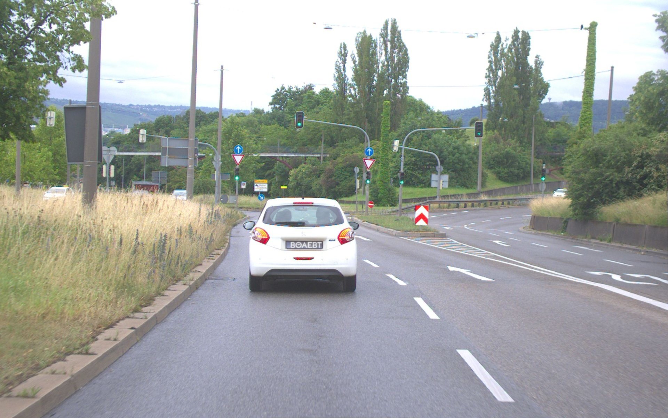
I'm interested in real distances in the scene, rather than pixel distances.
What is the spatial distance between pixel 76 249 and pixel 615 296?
8.64 metres

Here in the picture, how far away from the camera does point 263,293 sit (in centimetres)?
1764

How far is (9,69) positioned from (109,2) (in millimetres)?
3462

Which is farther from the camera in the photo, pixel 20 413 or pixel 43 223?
pixel 43 223

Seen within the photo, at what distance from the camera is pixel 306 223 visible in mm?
17531

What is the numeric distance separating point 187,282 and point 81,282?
5.01m

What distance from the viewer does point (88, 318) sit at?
12.3 m

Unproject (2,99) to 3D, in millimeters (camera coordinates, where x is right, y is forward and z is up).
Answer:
(-6672, 24156, 2124)

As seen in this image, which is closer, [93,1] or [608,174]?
[93,1]

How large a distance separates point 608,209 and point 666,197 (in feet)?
14.3

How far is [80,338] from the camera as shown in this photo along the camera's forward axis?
427 inches

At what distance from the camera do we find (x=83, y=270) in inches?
617

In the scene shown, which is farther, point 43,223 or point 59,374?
point 43,223

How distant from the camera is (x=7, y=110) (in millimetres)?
24527

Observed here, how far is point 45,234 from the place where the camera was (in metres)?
20.0

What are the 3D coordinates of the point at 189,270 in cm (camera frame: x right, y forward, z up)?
(-229, 1925, -106)

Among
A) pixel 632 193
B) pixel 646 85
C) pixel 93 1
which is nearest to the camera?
pixel 93 1

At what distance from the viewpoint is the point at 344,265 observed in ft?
57.2

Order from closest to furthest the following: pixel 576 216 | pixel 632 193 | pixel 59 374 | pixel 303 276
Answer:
pixel 59 374, pixel 303 276, pixel 632 193, pixel 576 216

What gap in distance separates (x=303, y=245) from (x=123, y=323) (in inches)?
217

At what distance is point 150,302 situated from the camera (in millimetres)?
14423

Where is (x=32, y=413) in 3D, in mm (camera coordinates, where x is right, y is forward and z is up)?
(-1906, 7587, -1318)

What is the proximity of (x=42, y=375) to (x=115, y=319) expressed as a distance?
303 centimetres
